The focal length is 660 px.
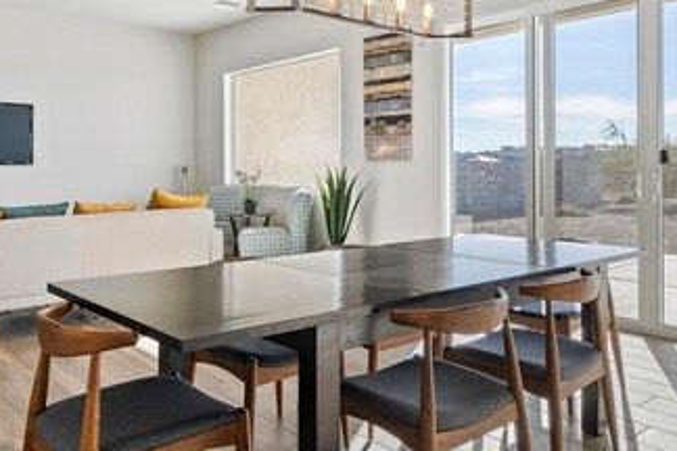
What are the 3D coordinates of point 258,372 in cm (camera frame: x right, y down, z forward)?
(-27, 49, 229)

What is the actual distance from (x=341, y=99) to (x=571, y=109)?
99.3 inches

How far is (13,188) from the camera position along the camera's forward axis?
733cm

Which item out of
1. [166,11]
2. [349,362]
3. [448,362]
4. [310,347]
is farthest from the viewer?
[166,11]

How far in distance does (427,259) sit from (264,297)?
0.92 metres

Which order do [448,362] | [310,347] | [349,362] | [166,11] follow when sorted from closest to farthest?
[310,347], [448,362], [349,362], [166,11]

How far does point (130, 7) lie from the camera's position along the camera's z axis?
7.09 meters

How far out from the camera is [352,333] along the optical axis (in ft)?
6.16

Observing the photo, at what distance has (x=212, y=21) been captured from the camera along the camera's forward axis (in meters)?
7.75

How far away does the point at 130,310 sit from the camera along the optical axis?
71.3 inches

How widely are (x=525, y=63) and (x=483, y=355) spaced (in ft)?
9.69

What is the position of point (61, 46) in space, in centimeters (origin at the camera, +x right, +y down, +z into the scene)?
(-318, -208, 751)

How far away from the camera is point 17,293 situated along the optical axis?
4.37 metres

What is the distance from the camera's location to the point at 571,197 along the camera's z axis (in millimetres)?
4450

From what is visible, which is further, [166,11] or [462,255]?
[166,11]

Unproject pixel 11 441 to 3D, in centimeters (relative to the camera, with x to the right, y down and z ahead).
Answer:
(-130, 85, 277)

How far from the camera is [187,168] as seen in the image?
868 centimetres

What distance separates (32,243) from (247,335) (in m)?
3.31

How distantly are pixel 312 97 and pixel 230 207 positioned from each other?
153cm

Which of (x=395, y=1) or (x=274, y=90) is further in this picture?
(x=274, y=90)

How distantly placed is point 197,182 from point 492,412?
7.27 m

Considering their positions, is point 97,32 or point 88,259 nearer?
point 88,259

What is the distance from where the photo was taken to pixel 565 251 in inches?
116
